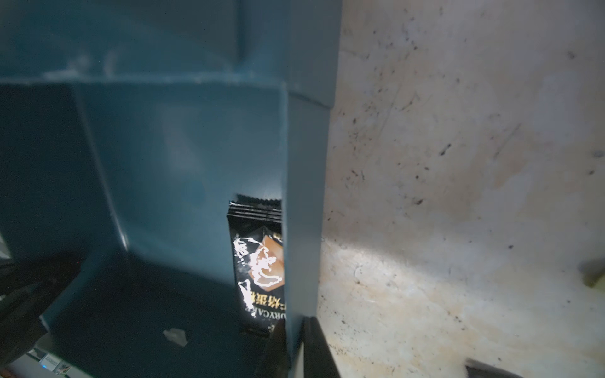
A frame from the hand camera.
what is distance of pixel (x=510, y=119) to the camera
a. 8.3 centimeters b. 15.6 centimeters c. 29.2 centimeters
a.
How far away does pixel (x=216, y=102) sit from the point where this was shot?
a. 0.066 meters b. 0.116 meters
b.
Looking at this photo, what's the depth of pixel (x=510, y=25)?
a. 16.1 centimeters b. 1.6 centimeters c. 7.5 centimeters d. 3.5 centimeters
c.
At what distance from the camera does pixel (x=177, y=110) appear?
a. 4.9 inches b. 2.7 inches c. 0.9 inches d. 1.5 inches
a.
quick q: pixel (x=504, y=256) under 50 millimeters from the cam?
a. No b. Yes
a.
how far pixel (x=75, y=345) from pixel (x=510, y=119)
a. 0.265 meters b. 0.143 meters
a.
